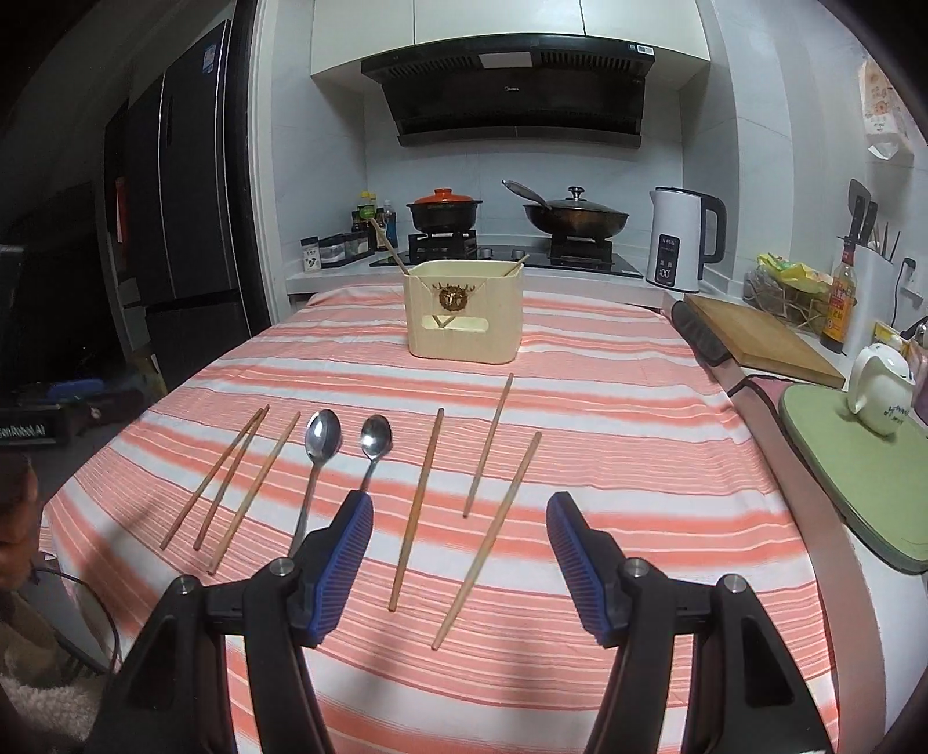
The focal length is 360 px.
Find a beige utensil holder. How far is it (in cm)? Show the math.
Pixel: (465, 309)
Endpoints: (405, 311), (522, 312)
Apparent size = √((522 - 405)² + (312 - 311)²) = 117 px
Real size ≈ 16.6 cm
Distance from the camera = focal length × real size / apparent size = 360 × 16.6 / 117 = 51.1 cm
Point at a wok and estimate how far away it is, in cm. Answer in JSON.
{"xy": [575, 220], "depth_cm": 83.6}
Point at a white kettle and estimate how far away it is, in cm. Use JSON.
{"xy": [682, 241], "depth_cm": 62.3}
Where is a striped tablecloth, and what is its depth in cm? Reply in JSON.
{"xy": [609, 406], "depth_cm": 39.3}
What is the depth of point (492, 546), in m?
0.245
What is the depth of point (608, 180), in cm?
105.0
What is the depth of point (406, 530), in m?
0.255
